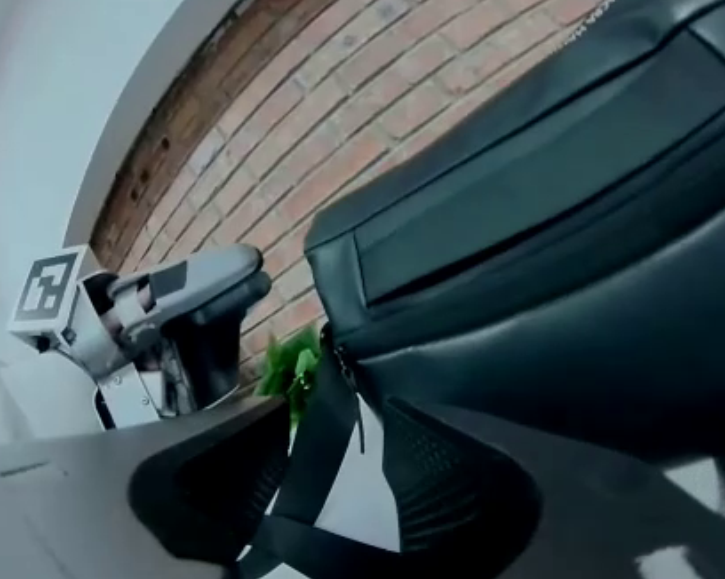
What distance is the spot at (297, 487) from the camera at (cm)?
16.9 centimetres
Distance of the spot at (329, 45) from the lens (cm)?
35.8 centimetres
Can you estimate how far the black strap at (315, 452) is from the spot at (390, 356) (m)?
0.094 metres
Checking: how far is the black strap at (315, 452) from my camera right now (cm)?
17.3 centimetres
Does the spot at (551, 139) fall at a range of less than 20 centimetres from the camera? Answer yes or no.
yes
